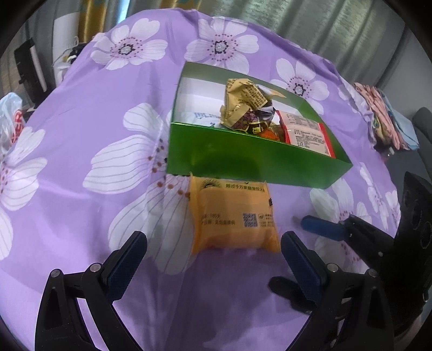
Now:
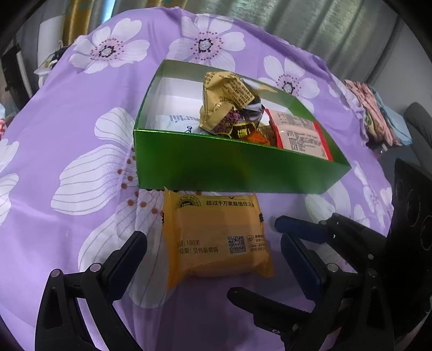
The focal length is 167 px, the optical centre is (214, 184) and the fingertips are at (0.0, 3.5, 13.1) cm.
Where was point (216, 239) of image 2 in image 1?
[233, 214]
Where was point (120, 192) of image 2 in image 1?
[151, 175]
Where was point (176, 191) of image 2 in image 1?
[199, 176]
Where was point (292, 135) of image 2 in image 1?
[299, 134]
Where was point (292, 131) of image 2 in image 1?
[299, 130]
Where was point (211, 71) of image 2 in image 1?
[232, 77]
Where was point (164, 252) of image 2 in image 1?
[189, 225]
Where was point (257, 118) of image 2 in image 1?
[269, 118]
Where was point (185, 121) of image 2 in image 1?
[208, 118]
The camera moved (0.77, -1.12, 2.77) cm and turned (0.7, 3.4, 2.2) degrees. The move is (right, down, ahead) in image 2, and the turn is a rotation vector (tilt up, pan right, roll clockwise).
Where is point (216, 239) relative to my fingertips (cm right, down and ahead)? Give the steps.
In image 1: (233, 214)
Lens distortion: small
Corrected for the turn = (233, 214) rotated by (-0.7, -3.4, -2.2) degrees = (224, 215)
Disparity in y = 215 - 239 = -24 px
Pixels from centre = 215 - 184 = 31 px
Depth = (focal length * move down - pixels from centre * move ahead) / disparity = (167 * (-1.12) - 31 * 2.77) / (-24) = (-187.04 - 85.87) / (-24) = -272.91 / (-24) = 11.4 cm
Right of the camera ≈ 0.1 cm
Down from the camera ≈ 3.9 cm
From the fingertips = (right, down, depth) - fingertips = (0.1, 3.9, 11.4) - (0.0, 3.5, 13.1) = (0.1, 0.4, -1.7) cm
Between the fingers? yes
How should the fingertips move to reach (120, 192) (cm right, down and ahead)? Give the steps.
In image 1: (151, 175)
Lens distortion: too large to triangulate
Depth by eye ≈ 12.9 cm
Right of the camera ≈ -8.2 cm
Down from the camera ≈ 0.7 cm
From the fingertips = (right, down, depth) - fingertips = (-8.2, 0.7, 12.9) - (0.0, 3.5, 13.1) = (-8.2, -2.8, -0.2) cm
Between the fingers? no
